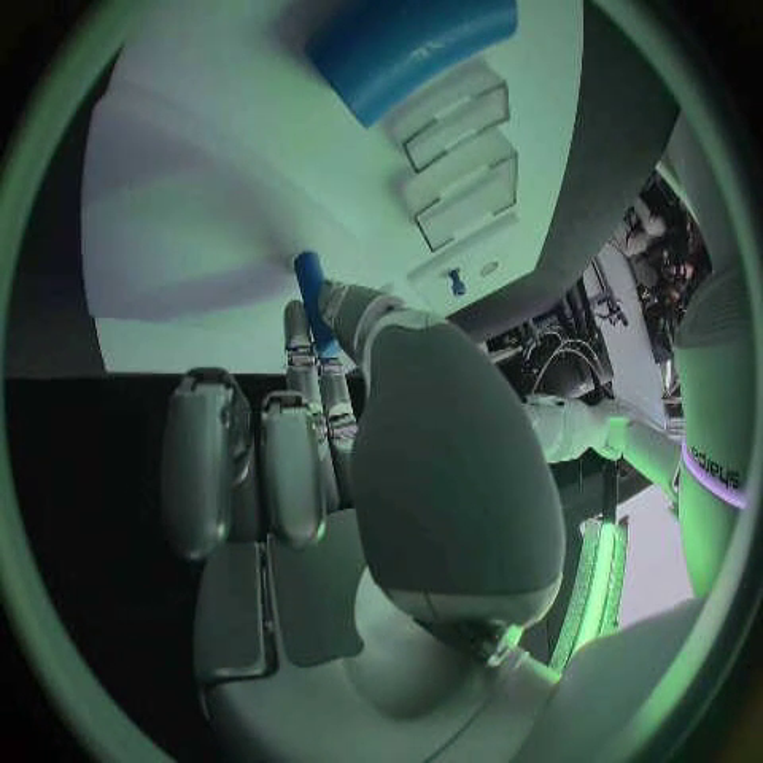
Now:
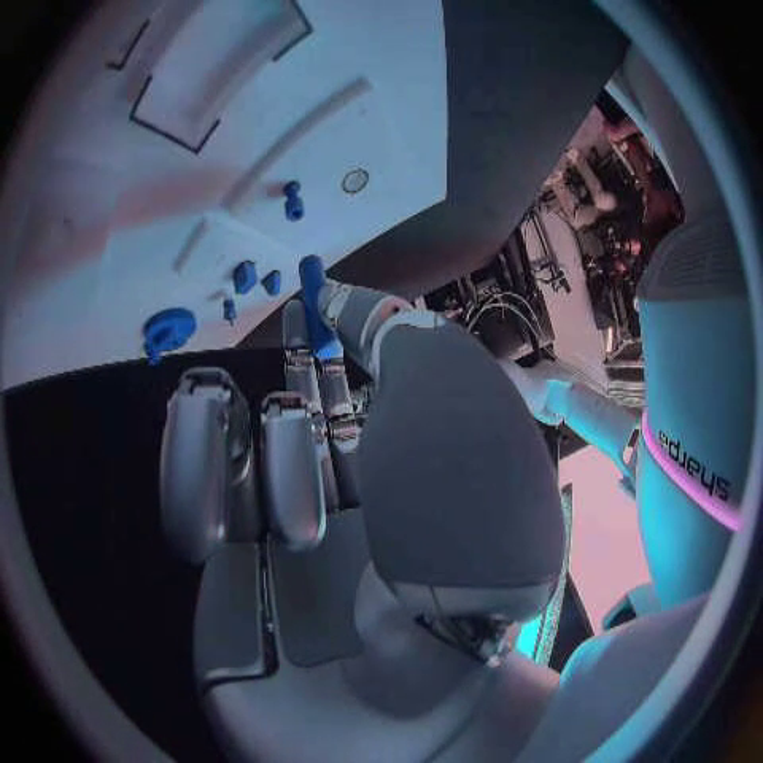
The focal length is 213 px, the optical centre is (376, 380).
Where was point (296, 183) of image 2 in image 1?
[458, 270]
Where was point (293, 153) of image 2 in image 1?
[465, 252]
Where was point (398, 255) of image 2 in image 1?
[490, 309]
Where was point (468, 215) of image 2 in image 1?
[545, 276]
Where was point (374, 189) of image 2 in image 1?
[495, 270]
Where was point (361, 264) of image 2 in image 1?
[463, 317]
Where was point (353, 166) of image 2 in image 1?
[491, 258]
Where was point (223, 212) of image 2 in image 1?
[405, 279]
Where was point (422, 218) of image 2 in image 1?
[515, 283]
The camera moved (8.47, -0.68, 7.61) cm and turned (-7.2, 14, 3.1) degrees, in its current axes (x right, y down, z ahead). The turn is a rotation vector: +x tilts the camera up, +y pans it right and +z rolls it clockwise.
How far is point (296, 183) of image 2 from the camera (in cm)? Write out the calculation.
In image 1: (458, 270)
Lens distortion: too large to triangulate
Estimated depth ≈ 11.8 cm
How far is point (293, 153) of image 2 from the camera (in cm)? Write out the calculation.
In image 1: (465, 252)
Lens distortion: too large to triangulate
Estimated depth ≈ 9.7 cm
